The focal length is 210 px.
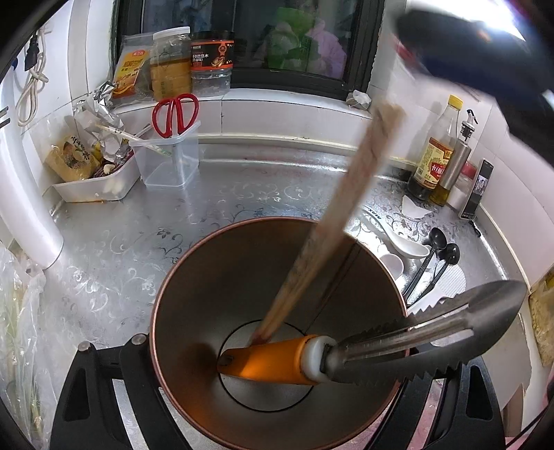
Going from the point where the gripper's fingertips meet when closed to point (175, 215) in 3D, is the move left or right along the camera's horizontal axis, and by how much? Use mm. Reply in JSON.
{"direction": "left", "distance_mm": 140}

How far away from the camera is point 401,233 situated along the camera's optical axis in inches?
11.86

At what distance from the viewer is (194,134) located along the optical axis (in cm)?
30.2

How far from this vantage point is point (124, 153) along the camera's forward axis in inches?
11.44

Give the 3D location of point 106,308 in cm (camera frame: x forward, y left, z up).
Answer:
(16.9, 18.7, -7.9)

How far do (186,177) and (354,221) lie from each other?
0.901 ft

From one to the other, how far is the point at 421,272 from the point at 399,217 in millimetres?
126

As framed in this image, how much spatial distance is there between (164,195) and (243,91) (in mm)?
248

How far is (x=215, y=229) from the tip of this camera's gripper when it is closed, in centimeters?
16.3

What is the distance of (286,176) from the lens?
1.193 feet

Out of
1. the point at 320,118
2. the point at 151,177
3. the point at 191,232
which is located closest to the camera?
the point at 191,232

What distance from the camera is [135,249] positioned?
22.7cm

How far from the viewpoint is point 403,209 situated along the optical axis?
13.64 inches

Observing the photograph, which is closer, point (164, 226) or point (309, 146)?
point (164, 226)

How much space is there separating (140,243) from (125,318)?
103 millimetres

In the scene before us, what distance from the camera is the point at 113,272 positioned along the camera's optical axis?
19.9cm

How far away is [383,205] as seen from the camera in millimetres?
346

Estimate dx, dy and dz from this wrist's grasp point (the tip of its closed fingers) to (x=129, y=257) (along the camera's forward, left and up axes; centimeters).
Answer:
(8.7, 18.2, 0.9)

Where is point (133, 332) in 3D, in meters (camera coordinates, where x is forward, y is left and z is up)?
(0.161, 0.143, -0.095)

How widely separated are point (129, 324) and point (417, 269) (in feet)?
1.204

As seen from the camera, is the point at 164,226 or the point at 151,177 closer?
the point at 164,226

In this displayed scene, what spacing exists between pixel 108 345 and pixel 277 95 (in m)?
0.466

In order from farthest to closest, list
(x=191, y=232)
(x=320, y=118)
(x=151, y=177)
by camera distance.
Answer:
(x=320, y=118) → (x=151, y=177) → (x=191, y=232)

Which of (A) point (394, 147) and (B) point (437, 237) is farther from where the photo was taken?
(A) point (394, 147)

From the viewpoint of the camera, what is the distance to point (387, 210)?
0.336 metres

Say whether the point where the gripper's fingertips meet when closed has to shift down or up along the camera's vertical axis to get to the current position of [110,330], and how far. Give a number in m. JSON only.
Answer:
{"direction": "down", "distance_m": 0.062}

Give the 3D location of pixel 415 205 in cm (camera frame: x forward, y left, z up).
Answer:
(36.7, -28.7, 6.6)
